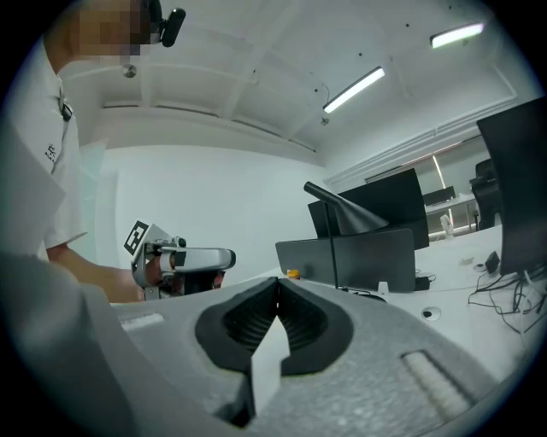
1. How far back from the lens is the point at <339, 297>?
about 0.07 m
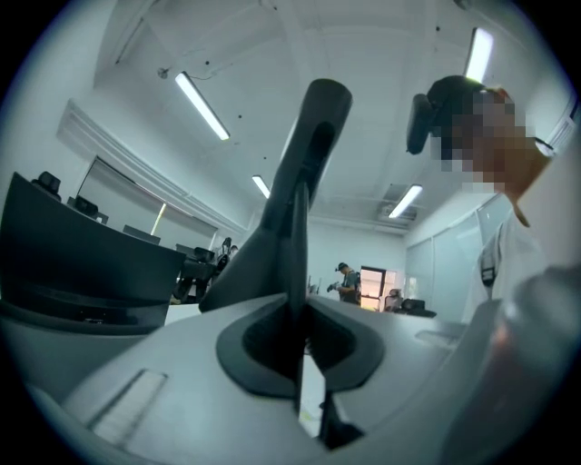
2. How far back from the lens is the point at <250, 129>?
about 2.13 m
